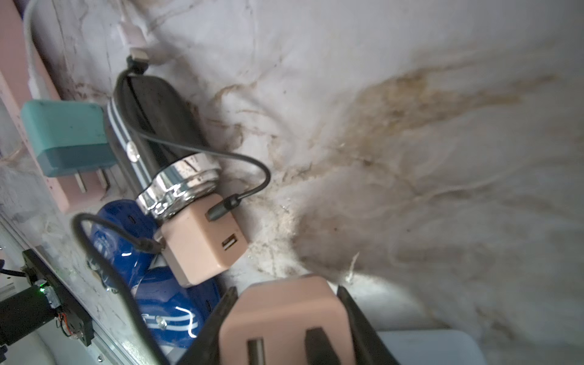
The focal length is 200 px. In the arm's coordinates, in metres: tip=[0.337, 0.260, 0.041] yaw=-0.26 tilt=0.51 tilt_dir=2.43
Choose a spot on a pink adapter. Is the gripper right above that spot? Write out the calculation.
Pink adapter: pixel (284, 307)
Going straight down, the gripper lands at: (307, 267)
Gap right in the image ≈ 0.011 m (measured parallel to the ground, though from here the point appears left of the landing spot)
Gap up in the image ≈ 0.022 m (measured parallel to the ground, though from here the point appears below the landing spot)
Image right, in the arm's axes = (cos(yaw), sin(yaw)) = (cos(-0.26), sin(-0.26)) = (0.966, -0.257)
Image up, in the arm's axes = (-sin(yaw), cos(yaw)) = (0.257, 0.966)
Move = gap right * image right + gap up * image up = 0.011 * (0.966, -0.257) + 0.022 * (0.257, 0.966) = (0.016, 0.018) m
Target = tip + move = (0.337, 0.260) + (0.016, 0.018) = (0.353, 0.278) m
Length of the move = sqrt(0.016^2 + 0.018^2) = 0.024 m
Lined up (within 0.02 m)? 0.024 >= 0.02, so no
